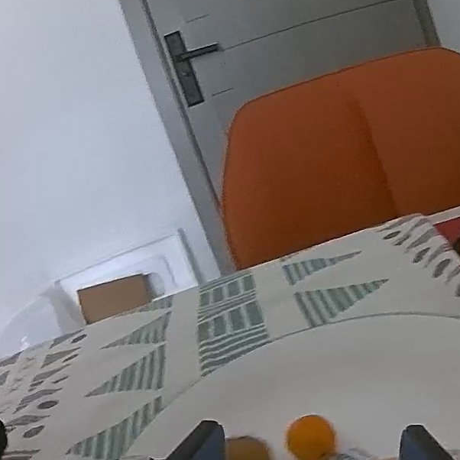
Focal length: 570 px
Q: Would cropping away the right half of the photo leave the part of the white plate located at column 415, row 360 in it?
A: No.
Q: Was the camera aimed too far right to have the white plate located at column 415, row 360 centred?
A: No.
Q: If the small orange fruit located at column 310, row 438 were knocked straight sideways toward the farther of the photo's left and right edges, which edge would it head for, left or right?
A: Left.
